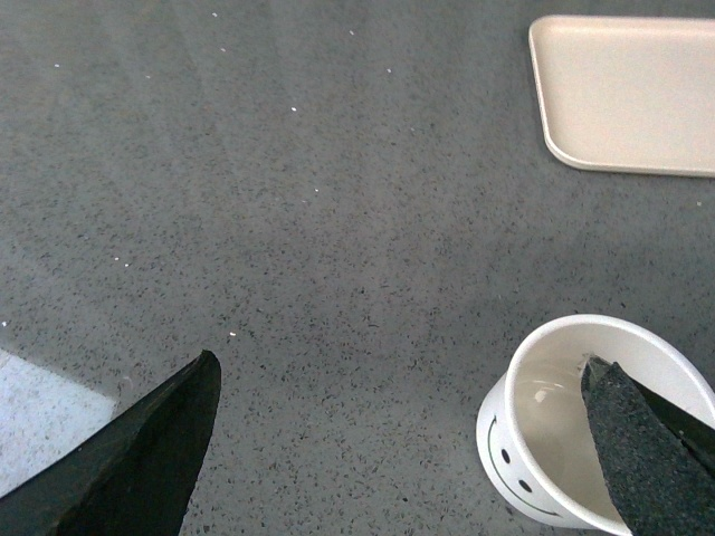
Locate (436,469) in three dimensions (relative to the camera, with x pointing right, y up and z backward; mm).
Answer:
(47, -115, -262)

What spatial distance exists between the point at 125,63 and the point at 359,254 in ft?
1.175

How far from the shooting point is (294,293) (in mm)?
320

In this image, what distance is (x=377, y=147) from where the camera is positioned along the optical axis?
1.295ft

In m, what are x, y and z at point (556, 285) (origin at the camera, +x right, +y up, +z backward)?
(0.145, -0.007, -0.321)

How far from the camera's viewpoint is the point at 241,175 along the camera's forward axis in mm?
382

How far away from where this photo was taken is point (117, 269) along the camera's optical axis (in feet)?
1.098

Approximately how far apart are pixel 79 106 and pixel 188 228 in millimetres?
212

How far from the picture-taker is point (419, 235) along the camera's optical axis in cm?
34.4

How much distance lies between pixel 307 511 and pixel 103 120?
399 millimetres

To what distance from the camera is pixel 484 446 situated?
242 millimetres

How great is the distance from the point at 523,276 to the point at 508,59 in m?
0.266

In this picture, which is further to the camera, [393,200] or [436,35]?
[436,35]

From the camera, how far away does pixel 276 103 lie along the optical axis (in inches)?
16.99

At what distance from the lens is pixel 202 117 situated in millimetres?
424

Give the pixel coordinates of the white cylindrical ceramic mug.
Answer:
(547, 414)

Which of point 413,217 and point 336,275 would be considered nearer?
point 336,275

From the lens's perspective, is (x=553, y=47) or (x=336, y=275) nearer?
(x=336, y=275)
